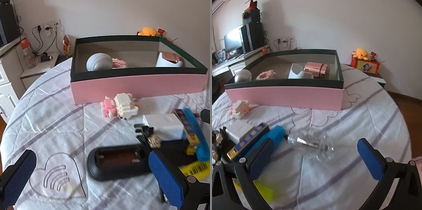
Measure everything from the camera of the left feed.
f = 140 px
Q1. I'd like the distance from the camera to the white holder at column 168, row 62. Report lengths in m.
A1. 0.220m.

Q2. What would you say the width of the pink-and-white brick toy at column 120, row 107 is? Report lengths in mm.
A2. 50mm.

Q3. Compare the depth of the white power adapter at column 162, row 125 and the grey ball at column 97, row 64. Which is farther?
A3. The grey ball.

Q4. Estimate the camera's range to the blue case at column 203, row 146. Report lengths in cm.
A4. 12.0cm.

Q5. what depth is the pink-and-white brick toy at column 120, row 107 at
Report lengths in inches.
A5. 7.4in.

